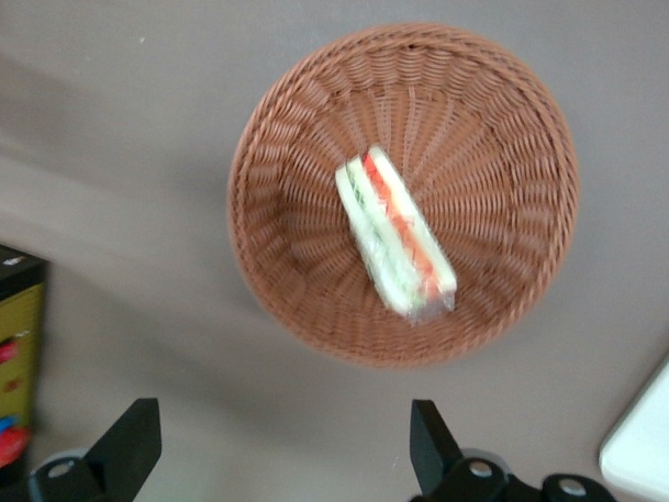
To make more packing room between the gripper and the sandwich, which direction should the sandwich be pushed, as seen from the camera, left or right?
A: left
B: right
B
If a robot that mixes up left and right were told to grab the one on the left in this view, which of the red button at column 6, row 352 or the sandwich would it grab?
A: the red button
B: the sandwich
B
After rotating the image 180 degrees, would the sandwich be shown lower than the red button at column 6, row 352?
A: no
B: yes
B
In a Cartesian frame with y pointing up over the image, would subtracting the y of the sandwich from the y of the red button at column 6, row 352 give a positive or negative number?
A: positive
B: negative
B
